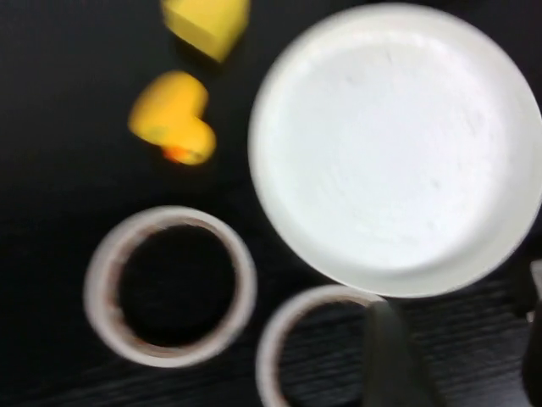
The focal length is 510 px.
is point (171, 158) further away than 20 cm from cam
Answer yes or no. yes
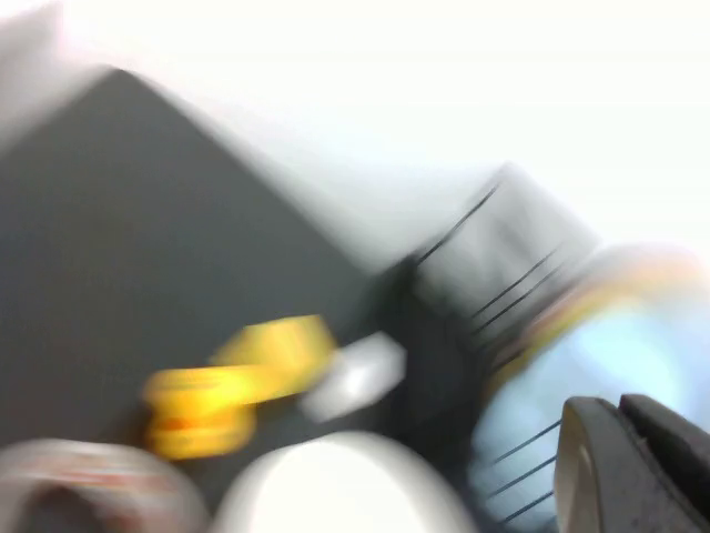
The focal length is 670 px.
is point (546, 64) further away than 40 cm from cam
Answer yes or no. yes
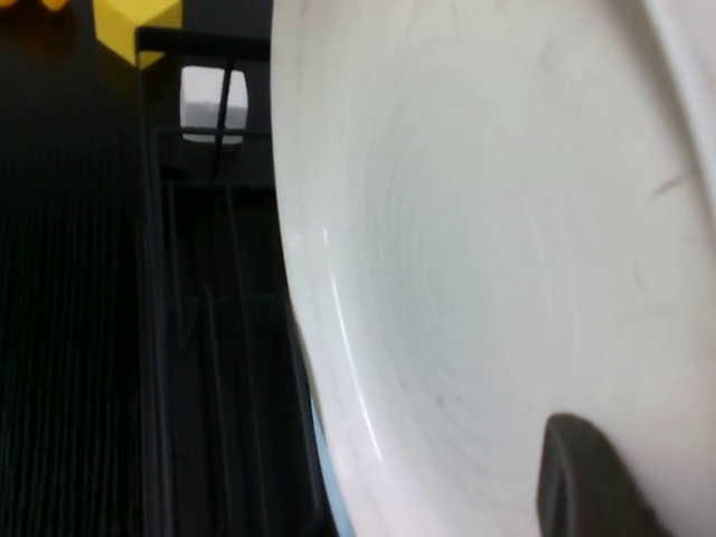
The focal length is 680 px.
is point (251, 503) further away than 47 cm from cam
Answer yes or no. no
